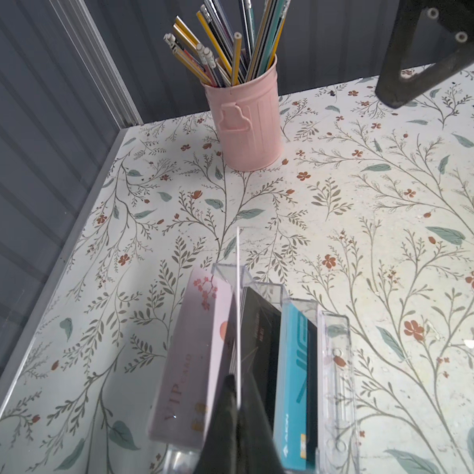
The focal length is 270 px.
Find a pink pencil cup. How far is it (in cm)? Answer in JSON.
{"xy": [245, 104], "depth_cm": 31.1}
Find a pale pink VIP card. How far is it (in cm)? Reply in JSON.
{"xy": [182, 409], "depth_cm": 13.8}
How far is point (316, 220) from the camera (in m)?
0.314
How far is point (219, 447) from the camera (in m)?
0.064
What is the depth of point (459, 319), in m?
0.224
